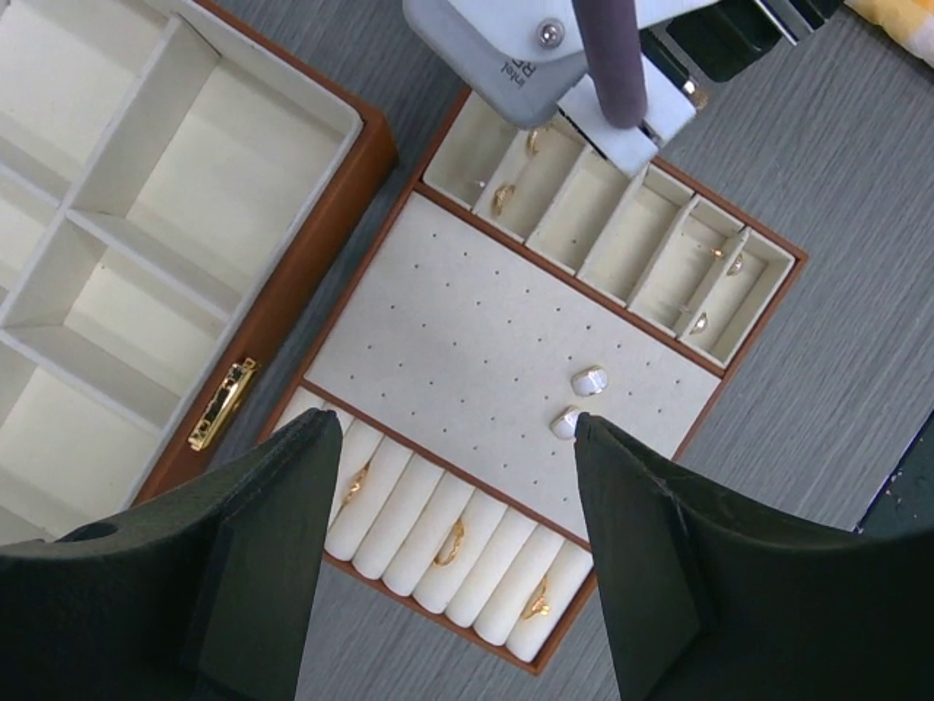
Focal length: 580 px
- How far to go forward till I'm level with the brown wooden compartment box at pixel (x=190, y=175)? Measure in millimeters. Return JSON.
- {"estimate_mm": 130}
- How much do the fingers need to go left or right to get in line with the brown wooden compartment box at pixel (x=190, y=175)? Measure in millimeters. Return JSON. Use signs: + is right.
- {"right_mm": -113}
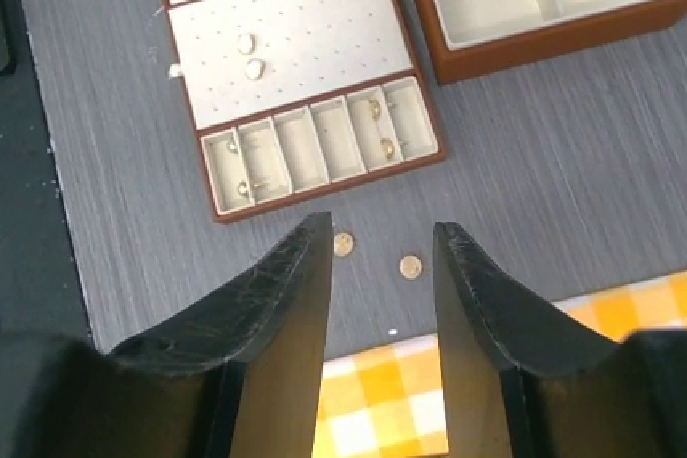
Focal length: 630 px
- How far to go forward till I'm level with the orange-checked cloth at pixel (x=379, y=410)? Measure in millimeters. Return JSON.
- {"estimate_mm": 49}
